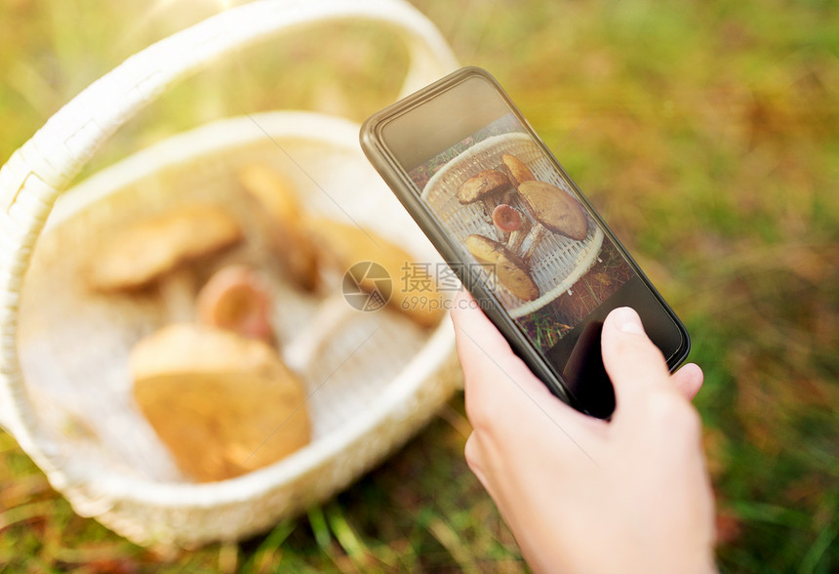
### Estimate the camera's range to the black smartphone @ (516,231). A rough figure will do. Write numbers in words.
Two hundred eighty-three millimetres.

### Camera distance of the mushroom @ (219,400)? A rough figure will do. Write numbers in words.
Three hundred sixty-four millimetres.

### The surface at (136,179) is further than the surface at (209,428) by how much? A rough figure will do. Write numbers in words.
Sixty-nine millimetres.

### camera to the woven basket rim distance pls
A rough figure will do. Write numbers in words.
Three hundred fifty-nine millimetres.

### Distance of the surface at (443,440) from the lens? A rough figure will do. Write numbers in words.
Four hundred sixty-one millimetres.

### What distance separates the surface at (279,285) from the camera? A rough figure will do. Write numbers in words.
Four hundred ninety-seven millimetres.

